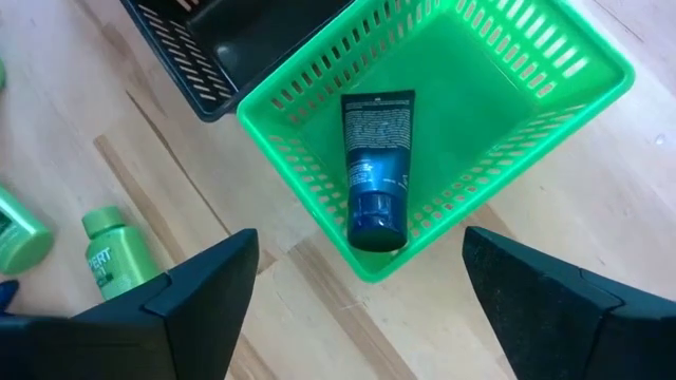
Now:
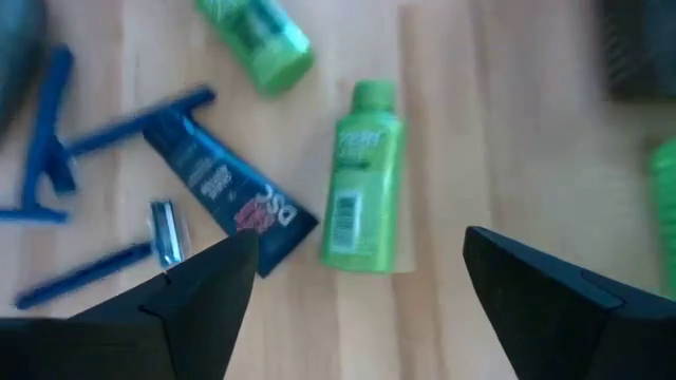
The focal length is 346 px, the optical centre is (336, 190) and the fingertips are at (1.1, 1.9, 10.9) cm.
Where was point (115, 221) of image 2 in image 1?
out of view
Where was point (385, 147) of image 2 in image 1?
[115, 256]
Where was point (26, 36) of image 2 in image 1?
out of view
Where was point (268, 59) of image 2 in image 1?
[5, 246]
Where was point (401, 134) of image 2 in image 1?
[131, 237]
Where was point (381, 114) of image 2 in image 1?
[105, 234]
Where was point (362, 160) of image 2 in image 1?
[107, 275]
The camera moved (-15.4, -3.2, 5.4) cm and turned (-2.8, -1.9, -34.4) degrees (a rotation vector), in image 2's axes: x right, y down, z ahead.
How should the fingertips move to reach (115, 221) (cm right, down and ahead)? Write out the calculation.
In image 1: out of view, so can't triangulate
Depth ≈ 21.0 cm
Right of the camera ≈ -13.6 cm
Down from the camera ≈ 1.9 cm
From the fingertips = (right, down, depth) - fingertips = (-13.6, 1.9, 21.0) - (1.1, 1.9, 10.9) = (-14.7, 0.0, 10.1) cm
If I closed now, would that point be between the fingertips? no
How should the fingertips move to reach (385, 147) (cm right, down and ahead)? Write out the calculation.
In image 1: (115, 256)
Lens distortion: small
Corrected for the turn = (115, 256) rotated by (2.8, 1.9, 34.4) degrees = (136, 108)
Shift in x = 136 - 385 = -249 px
Pixels from centre = 136 - 336 = -200 px
Depth = (focal length * move right - pixels from centre * move ahead) / shift = (346 * (-15.4) - (-200) * 5.4) / (-249) = (-5328.4 - (-1080)) / (-249) = -4248.4 / (-249) = 17.1 cm
Right of the camera = (x - centre x) * depth / focal length = (385 - 336) * 17.1 / 346 = 2.4 cm
Down from the camera = (y - centre y) * depth / focal length = (147 - 190) * 17.1 / 346 = -2.1 cm
From the fingertips = (right, down, depth) - fingertips = (2.4, -2.1, 17.1) - (1.1, 1.9, 10.9) = (1.3, -4.0, 6.2) cm
If I closed now, would that point be between the fingertips? no
